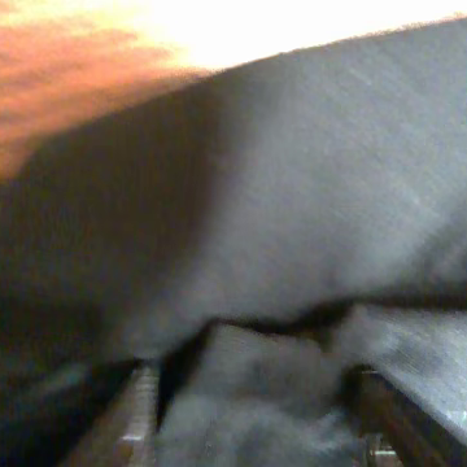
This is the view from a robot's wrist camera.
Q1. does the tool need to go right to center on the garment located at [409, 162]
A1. Yes.

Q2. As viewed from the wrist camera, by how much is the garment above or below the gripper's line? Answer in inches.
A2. Up: 1.8 inches.

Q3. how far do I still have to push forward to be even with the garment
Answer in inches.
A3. Approximately 0.8 inches.

